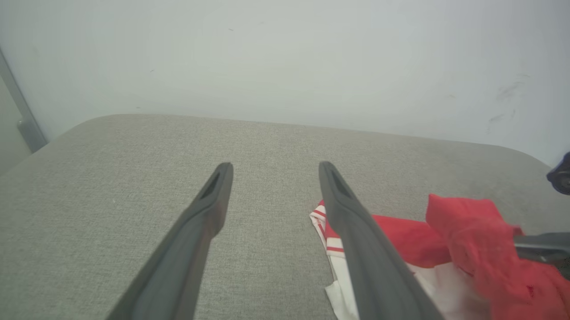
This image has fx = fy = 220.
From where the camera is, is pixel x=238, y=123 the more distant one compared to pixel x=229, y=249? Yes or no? yes
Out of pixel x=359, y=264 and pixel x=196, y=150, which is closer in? pixel x=359, y=264
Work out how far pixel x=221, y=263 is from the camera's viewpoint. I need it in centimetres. 21.2 cm
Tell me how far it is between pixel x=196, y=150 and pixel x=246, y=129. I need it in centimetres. 12.6 cm
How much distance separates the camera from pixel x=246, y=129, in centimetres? 45.4 cm
